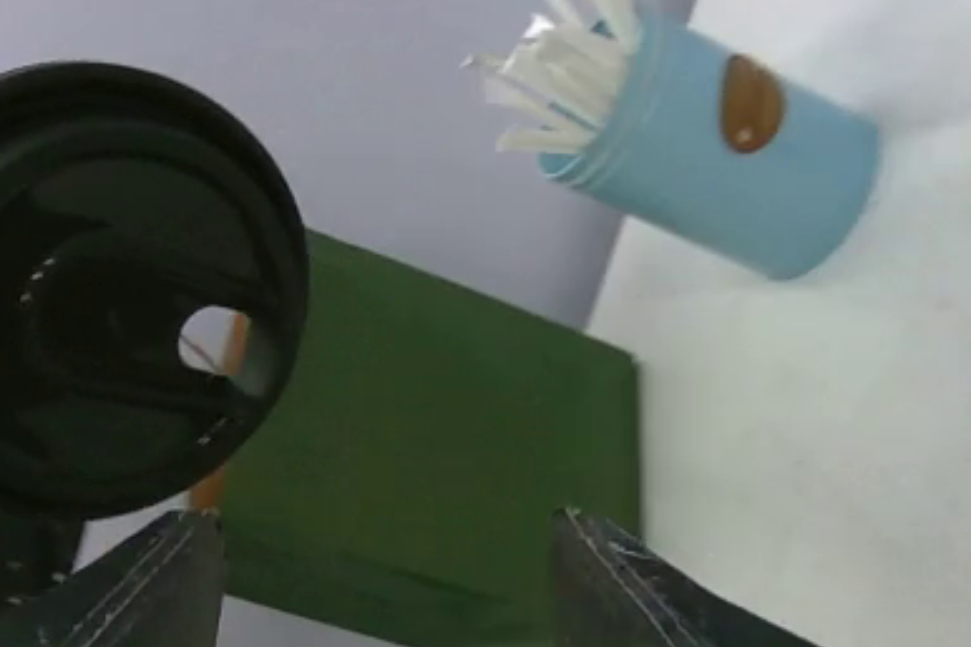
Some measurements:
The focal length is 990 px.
Q: Does the width of the blue cup fall short of 4 cm? Format: JSON
A: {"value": false}
Q: Which way, left or right, should the green bag at pixel (441, 419) be dragged across the image to reach the blue cup? Format: JSON
A: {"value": "right"}
Q: To get the green bag at pixel (441, 419) onto the blue cup, is the required image direction down or up? Format: JSON
A: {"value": "up"}
